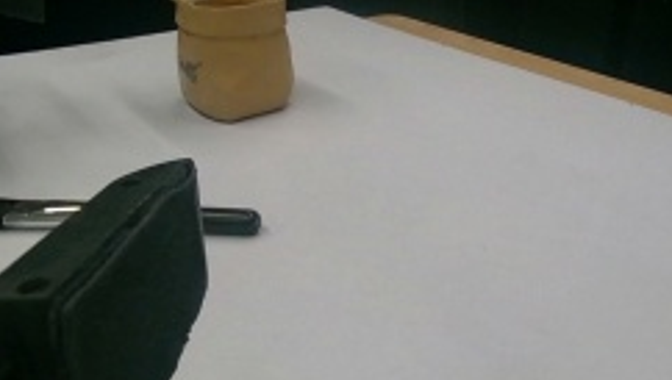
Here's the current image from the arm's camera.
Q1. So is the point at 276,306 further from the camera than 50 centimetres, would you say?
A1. No

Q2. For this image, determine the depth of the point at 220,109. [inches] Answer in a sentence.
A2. The point at 220,109 has a depth from the camera of 16.0 inches.

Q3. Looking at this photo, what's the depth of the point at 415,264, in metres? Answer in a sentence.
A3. Along the camera's viewing axis, the point at 415,264 is 0.269 metres out.

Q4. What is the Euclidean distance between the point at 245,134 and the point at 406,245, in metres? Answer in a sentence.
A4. Going straight from the point at 245,134 to the point at 406,245 covers 0.157 metres.

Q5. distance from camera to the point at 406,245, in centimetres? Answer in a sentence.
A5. The depth of the point at 406,245 is 28.3 centimetres.

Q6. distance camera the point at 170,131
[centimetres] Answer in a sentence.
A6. Along the camera's viewing axis, the point at 170,131 is 40.2 centimetres out.

